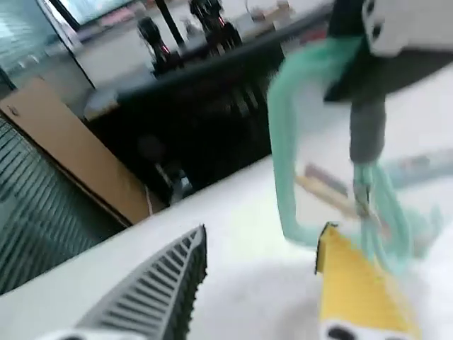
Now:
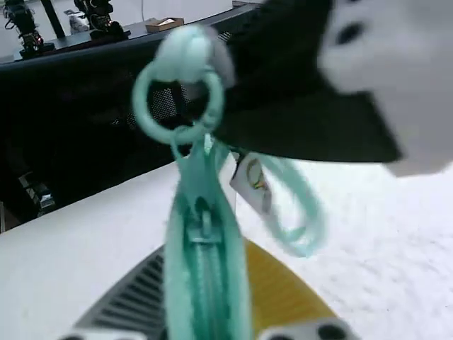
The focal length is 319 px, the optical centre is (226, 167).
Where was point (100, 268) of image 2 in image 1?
[253, 241]
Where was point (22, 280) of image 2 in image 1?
hidden
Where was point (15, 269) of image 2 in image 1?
hidden
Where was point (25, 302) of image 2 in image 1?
hidden
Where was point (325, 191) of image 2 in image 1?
out of view
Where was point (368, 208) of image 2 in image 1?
out of view
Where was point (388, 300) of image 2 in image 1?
out of view
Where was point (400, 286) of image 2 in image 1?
out of view
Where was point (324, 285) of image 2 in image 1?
out of view
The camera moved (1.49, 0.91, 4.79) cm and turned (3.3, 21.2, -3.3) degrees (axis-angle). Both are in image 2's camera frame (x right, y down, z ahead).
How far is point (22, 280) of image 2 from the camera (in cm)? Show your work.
In image 1: hidden, so can't triangulate
Depth by eye ≈ 37.5 cm
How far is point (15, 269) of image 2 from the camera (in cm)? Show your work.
In image 1: hidden, so can't triangulate
Depth by eye ≈ 39.1 cm
